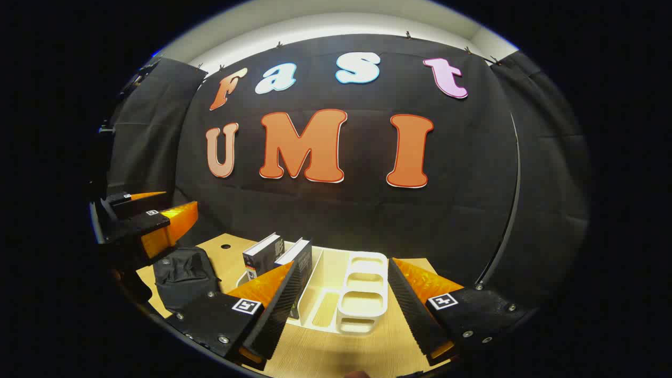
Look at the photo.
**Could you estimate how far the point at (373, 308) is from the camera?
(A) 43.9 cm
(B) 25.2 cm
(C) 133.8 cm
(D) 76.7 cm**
B

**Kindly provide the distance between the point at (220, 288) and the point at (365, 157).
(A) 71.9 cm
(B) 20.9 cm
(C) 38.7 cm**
A

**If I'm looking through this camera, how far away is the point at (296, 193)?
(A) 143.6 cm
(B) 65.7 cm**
B

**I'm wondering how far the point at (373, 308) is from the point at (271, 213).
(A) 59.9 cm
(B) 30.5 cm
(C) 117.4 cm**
A

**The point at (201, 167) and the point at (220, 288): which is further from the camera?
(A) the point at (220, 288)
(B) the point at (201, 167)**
B

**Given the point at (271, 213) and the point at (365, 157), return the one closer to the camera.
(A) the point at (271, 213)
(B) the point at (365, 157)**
B

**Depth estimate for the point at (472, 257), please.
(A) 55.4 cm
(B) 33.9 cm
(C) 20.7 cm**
A

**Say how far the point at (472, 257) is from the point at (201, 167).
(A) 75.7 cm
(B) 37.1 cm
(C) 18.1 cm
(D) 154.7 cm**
D

